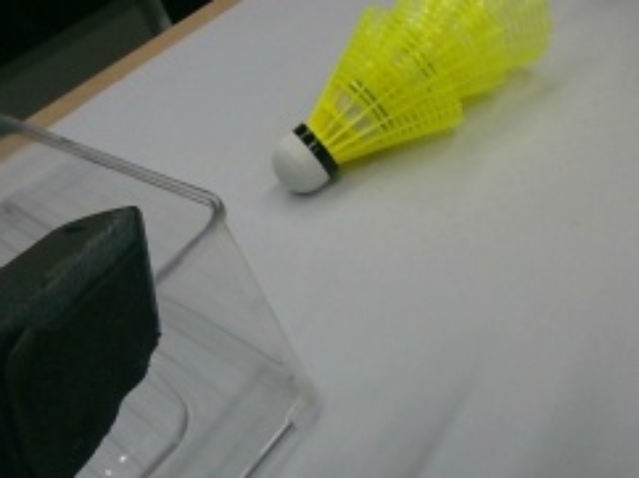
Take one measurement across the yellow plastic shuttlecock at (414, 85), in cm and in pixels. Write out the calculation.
Real size ≈ 6.2 cm
Endpoints: (363, 17), (447, 129)
Apparent size = √((447 − 363)² + (129 − 17)²) = 140 px
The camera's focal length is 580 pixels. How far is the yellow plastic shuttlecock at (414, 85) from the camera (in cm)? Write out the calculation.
Distance from the camera = focal length × real size ÷ apparent size = 580 × 6.2 ÷ 140 = 25.7 cm
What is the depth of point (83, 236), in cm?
8.1
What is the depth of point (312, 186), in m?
0.26
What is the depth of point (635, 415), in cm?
15.4
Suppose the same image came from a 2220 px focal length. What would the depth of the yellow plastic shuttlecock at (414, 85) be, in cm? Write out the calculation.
Distance from the camera = focal length × real size ÷ apparent size = 2220 × 6.2 ÷ 140 = 98.3 cm
